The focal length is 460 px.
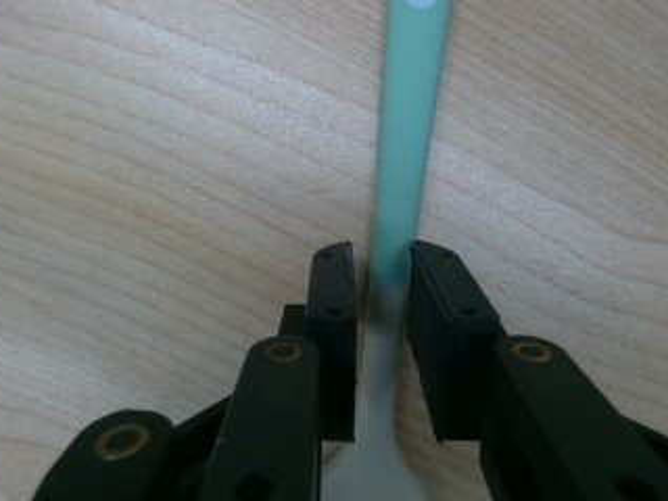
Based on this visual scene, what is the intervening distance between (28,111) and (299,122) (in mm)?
68

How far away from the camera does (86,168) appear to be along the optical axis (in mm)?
115

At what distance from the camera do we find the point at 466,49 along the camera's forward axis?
109 millimetres

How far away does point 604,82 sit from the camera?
10.8 cm

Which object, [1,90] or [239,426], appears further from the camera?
[1,90]

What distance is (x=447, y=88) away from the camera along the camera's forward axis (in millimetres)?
110

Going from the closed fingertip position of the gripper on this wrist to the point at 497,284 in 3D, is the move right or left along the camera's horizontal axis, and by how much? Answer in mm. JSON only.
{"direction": "right", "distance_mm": 30}

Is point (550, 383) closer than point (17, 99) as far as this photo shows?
Yes

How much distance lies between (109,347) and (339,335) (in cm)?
7.6

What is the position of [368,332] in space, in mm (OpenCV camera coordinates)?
(7, 18, 96)

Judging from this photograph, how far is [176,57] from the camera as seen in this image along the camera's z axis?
0.112 metres

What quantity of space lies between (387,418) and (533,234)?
57 millimetres

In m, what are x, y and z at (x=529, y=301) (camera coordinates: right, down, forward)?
(0.049, 0.013, 0.113)

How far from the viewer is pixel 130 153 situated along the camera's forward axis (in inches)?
4.49

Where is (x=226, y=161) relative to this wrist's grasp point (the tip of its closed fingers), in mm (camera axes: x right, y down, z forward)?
(-38, -28, 1)

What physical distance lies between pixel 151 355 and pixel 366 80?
8.8 centimetres

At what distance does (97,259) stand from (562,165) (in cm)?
11.9

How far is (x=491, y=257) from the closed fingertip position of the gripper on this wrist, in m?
0.029

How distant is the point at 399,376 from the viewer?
98 mm

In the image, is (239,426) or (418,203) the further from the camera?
(418,203)

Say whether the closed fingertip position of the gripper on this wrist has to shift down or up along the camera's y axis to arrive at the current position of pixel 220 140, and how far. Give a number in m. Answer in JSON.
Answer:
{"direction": "up", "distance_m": 0.034}

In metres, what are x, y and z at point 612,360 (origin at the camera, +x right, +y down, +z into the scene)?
(0.071, 0.028, 0.113)

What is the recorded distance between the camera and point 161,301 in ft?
0.383

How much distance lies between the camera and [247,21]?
0.362 feet

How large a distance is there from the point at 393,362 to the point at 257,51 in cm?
8.0
